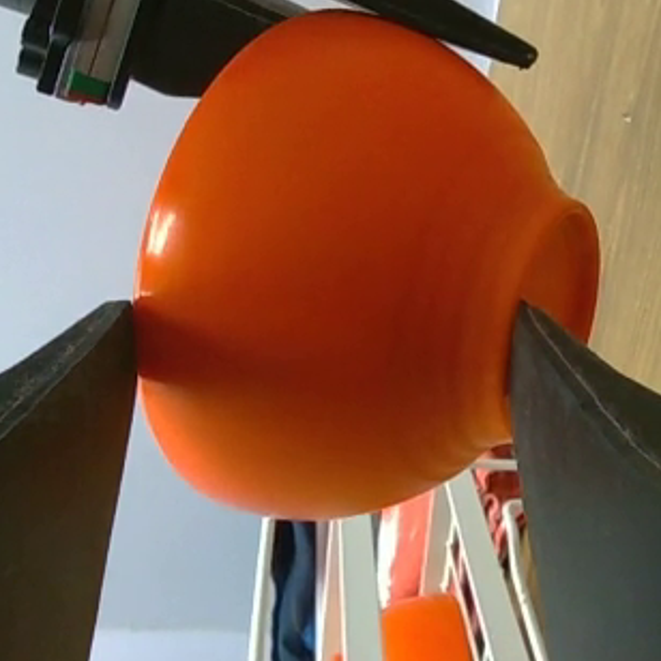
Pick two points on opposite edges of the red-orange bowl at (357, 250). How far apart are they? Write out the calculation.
Real span ~ 9.3 cm
Edge pixels: (190, 485), (494, 88)
Span in the image = sqrt((494 - 190)**2 + (485 - 88)**2) = 500 px
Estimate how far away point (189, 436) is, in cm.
14.7
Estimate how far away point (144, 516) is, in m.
0.844
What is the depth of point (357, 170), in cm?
14.3
